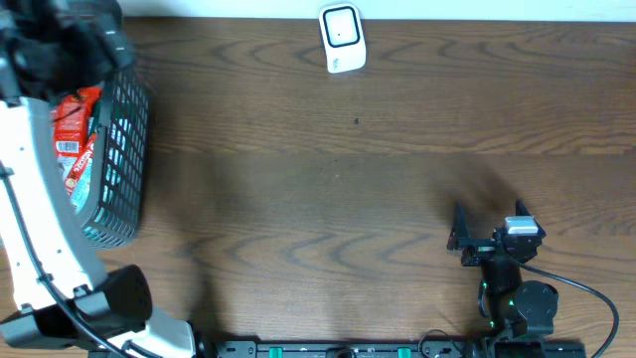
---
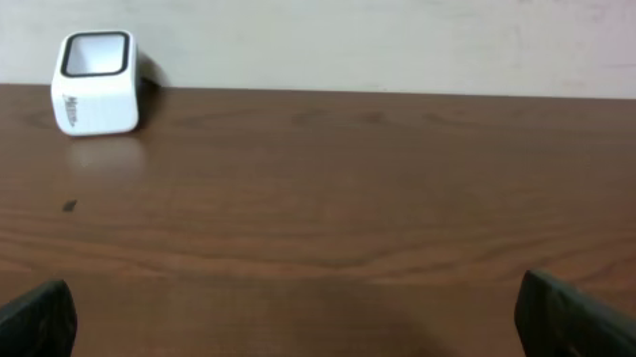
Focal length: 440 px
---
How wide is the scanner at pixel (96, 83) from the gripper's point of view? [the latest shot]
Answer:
Somewhere near 8.6 cm.
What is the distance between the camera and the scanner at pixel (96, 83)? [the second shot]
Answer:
That's 45.6 cm.
